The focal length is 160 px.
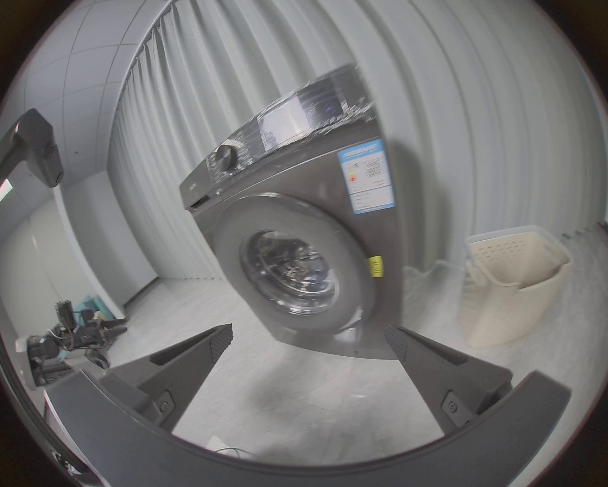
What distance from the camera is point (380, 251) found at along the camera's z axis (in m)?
0.303

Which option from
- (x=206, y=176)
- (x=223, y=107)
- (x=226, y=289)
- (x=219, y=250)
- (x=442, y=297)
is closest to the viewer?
(x=206, y=176)

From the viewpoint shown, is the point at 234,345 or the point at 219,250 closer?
the point at 219,250

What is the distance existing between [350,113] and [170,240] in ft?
7.795

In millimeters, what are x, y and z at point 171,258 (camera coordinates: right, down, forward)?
(-1991, 222, 2044)

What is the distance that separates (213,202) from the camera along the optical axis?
41.0 centimetres

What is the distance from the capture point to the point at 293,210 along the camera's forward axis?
33.2 cm

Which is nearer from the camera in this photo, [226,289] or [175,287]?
[226,289]

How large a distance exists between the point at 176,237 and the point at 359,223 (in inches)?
83.83

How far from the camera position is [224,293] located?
1449 mm

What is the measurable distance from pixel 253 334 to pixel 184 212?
1.281 meters

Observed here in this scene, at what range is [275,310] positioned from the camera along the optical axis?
1.861 feet

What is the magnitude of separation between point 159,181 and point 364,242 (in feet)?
6.528

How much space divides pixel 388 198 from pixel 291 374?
2.485ft

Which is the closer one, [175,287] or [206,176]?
[206,176]

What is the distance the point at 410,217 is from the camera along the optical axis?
28.13 inches

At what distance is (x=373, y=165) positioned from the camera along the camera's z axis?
0.756ft

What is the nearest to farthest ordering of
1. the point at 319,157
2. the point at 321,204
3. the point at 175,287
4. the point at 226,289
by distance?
the point at 319,157, the point at 321,204, the point at 226,289, the point at 175,287

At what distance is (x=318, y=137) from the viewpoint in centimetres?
23.5

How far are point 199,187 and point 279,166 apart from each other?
0.273 meters

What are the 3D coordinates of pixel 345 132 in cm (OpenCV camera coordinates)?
(6.2, -17.0, 21.8)

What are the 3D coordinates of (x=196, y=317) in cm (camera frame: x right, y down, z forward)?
(-97.4, 66.5, 124.3)

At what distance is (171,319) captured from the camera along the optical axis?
133.4cm
